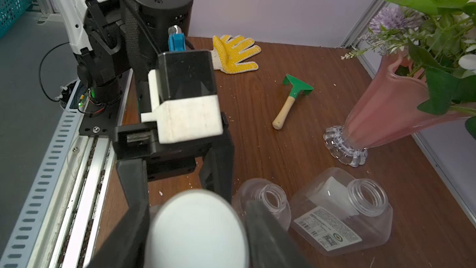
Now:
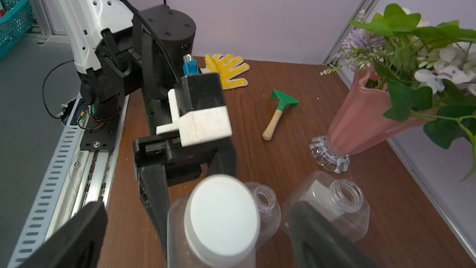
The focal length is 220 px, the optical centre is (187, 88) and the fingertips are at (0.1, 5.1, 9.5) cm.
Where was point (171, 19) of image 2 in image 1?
out of view
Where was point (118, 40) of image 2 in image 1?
[106, 11]
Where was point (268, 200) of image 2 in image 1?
[277, 200]
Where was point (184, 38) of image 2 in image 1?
[178, 6]
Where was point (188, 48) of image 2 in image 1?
[184, 20]
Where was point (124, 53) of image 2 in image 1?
[112, 26]
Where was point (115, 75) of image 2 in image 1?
[103, 51]
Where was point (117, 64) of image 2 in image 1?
[105, 39]
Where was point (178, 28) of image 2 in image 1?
out of view
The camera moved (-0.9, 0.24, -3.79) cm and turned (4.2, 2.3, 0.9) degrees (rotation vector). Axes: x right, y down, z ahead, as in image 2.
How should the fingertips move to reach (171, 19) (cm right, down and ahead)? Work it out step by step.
In image 1: out of view, so can't triangulate
Depth by eye ≈ 25.0 cm
Right of the camera ≈ -1.9 cm
Down from the camera ≈ -7.3 cm
Offset = (right, down, depth) − fingertips = (-1.9, -7.3, 25.0) − (0.1, 5.1, 9.5) = (-2.0, -12.4, 15.5) cm
Between the fingers? no
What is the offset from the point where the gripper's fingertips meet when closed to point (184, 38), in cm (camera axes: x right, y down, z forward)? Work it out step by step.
In image 1: (178, 6)
Lens distortion: small, but non-square pixels can throw off triangulation
Depth by eye ≈ 23.3 cm
Right of the camera ≈ -0.4 cm
Down from the camera ≈ -4.9 cm
Offset = (right, down, depth) − fingertips = (-0.4, -4.9, 23.3) − (0.1, 5.1, 9.5) = (-0.5, -10.0, 13.8) cm
Between the fingers? no
